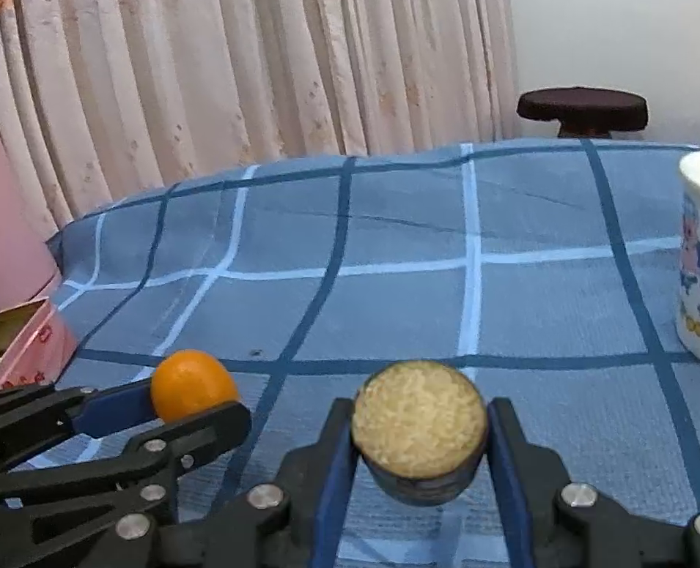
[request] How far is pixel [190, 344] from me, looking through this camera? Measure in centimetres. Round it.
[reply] 30 centimetres.
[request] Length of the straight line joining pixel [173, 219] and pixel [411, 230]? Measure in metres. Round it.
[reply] 0.25 metres.
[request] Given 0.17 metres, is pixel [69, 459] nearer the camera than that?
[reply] No.
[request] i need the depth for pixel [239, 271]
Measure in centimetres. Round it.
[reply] 37 centimetres.
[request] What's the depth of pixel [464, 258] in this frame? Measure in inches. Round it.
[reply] 12 inches.
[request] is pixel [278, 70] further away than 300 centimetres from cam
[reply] No.
